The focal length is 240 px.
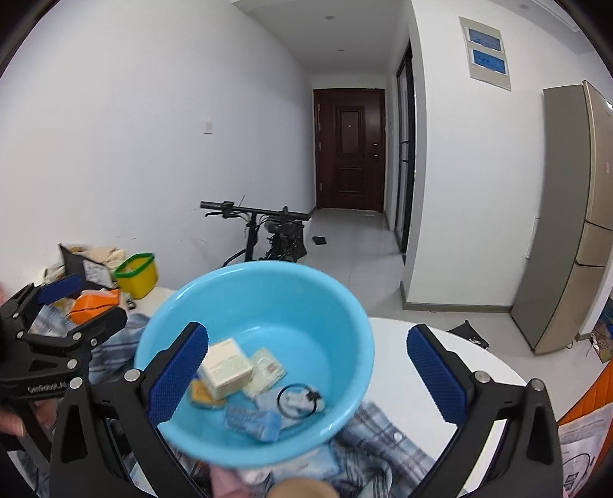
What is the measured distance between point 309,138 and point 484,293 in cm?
319.2

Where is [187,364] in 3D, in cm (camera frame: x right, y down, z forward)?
(-5.1, 4.9, 8.3)

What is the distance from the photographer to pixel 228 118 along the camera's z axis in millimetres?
1375

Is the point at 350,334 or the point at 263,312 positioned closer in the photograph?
the point at 350,334

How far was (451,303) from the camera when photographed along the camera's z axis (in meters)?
1.508

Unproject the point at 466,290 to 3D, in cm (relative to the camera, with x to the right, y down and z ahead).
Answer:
(117.5, 29.7, 143.1)

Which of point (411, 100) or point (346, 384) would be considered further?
point (411, 100)

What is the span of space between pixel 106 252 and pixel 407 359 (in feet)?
2.897

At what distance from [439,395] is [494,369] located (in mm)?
415

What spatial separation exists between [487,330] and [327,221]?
9.008ft

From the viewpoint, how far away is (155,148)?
33.58 inches

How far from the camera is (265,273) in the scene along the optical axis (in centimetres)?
38.0

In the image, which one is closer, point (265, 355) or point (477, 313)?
point (265, 355)

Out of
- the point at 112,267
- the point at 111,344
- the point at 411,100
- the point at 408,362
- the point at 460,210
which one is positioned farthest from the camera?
the point at 411,100

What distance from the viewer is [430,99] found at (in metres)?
1.037

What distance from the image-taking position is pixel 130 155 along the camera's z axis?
0.724 metres

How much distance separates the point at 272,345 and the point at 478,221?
1.486 m

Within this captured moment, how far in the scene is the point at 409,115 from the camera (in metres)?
1.928

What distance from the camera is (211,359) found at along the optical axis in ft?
0.850

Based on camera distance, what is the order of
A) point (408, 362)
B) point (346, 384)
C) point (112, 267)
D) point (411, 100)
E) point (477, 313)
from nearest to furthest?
point (346, 384) → point (408, 362) → point (112, 267) → point (477, 313) → point (411, 100)

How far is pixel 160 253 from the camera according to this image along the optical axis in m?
0.977

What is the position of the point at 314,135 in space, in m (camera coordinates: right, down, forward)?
(0.144, -1.970, 3.766)

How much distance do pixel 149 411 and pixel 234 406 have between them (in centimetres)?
26.2
